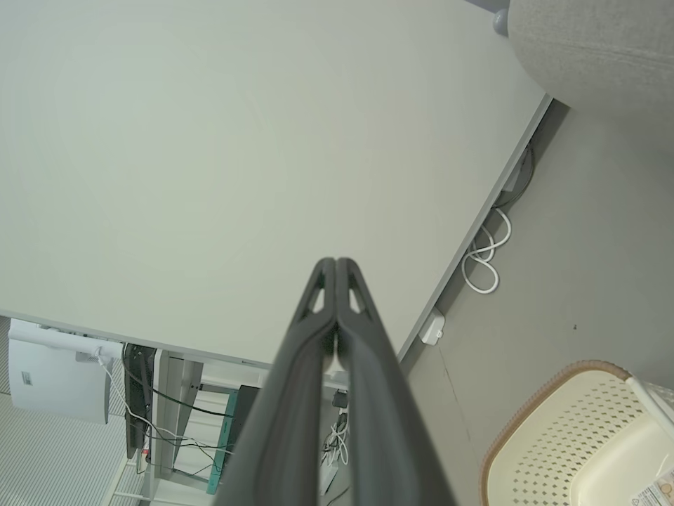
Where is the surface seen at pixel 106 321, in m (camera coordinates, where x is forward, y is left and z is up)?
(0.865, 0.587, -0.174)

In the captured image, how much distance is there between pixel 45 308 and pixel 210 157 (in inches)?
23.67

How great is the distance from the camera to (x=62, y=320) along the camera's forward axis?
0.858 meters

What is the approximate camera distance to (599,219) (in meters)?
0.550

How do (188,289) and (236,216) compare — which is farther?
(188,289)

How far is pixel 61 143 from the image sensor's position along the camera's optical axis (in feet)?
2.080

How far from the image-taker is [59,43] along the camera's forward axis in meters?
0.549

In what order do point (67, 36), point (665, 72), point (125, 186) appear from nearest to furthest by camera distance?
point (665, 72) < point (67, 36) < point (125, 186)

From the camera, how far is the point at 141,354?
100.8 cm

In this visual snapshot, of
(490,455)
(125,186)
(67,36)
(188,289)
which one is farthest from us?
(188,289)

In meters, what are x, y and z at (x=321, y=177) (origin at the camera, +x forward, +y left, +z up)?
(0.697, 0.031, 0.154)

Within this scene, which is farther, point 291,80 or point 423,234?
point 423,234

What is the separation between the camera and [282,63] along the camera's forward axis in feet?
1.930

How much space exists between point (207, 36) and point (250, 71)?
0.086 meters

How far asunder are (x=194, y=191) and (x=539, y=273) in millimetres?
701

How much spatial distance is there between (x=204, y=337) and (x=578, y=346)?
83.0 cm

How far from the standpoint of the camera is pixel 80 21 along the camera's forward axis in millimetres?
536

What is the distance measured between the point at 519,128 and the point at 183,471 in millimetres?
1725

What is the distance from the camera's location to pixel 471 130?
26.09 inches

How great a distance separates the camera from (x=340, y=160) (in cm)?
68.2

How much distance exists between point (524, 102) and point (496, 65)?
92 millimetres

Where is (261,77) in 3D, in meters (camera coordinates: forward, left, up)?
(0.598, 0.133, 0.309)

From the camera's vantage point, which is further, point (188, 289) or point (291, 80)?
point (188, 289)
